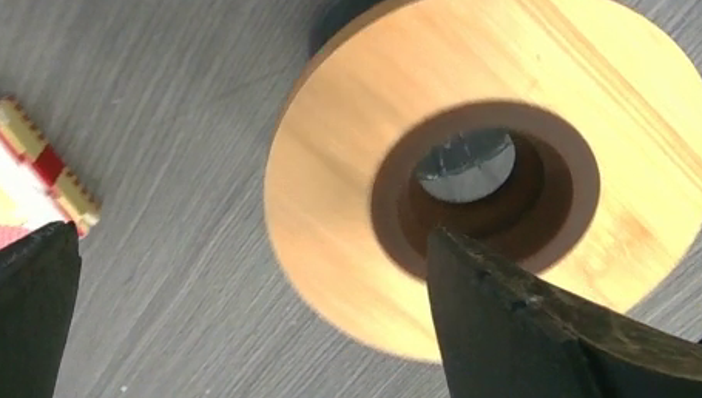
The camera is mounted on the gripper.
**Question:** Farther one, point <127, 144> or point <644, 354>? Answer in a sentence.
**Answer:** Checking point <127, 144> against point <644, 354>, the farther from the camera turns out to be point <127, 144>.

**Question:** camera-to-point <597, 273> minus camera-to-point <363, 34>? Answer in a sentence.
**Answer:** Point <597, 273> is more remote from the camera than point <363, 34> by 41 mm.

**Question:** Point <537, 287> and point <372, 30>: which one is nearer to the camera? Answer in a sentence.
**Answer:** Of the two, point <537, 287> and point <372, 30>, the one nearest the camera is point <537, 287>.

**Question:** Depth of point <631, 30> from the viewer? Answer in a sentence.
**Answer:** Relative to the camera, point <631, 30> sits at a depth of 164 mm.

